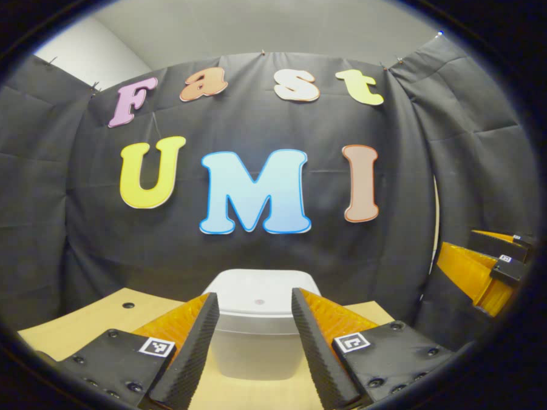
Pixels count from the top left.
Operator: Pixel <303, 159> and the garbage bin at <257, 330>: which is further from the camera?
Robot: pixel <303, 159>
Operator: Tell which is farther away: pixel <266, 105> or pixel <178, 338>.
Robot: pixel <266, 105>
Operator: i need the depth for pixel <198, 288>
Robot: 68.4 centimetres
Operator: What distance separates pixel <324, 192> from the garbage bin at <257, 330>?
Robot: 59.8 centimetres
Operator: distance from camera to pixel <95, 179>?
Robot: 70.6 centimetres
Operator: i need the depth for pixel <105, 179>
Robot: 71.1 centimetres
